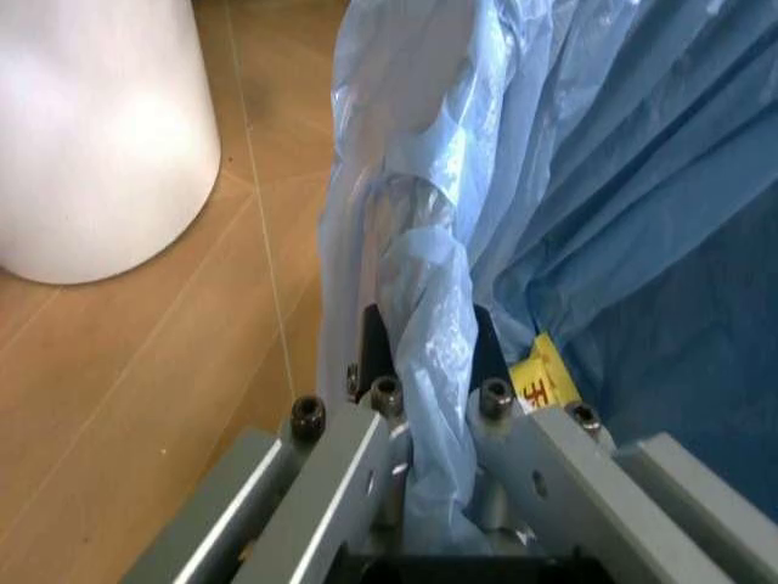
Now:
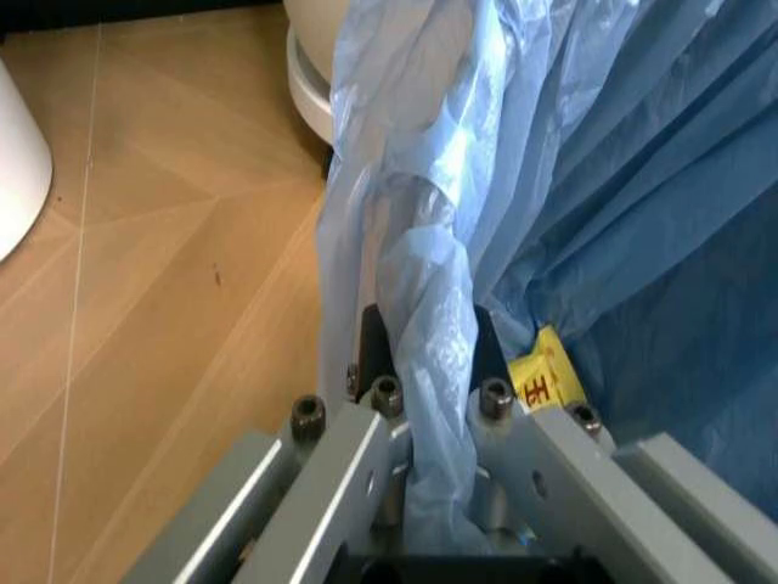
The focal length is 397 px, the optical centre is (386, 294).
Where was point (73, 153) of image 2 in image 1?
[231, 117]
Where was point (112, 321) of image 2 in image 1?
[307, 273]
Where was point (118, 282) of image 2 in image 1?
[303, 237]
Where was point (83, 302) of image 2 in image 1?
[275, 255]
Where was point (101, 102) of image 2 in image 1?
[244, 69]
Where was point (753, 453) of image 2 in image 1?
out of view
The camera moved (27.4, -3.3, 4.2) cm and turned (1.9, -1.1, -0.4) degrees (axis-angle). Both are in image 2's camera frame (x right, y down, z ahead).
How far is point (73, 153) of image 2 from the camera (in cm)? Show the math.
In image 1: (231, 117)
Lens distortion: small, but non-square pixels can throw off triangulation
Depth by eye: about 67.0 cm
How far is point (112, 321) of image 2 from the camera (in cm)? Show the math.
In image 1: (307, 273)
Lens distortion: small
Corrected for the turn = (307, 273) rotated by (-1.9, 1.1, 0.4) degrees = (315, 286)
Parallax in x = 315 - 112 = 203 px
Pixels from centre = 315 - 386 = -71 px
Depth = (focal length * move right - pixels from centre * move ahead) / parallax = (397 * 27.4 - (-71) * 4.2) / 203 = (10877.8 - (-298.2)) / 203 = 11176 / 203 = 55.1 cm
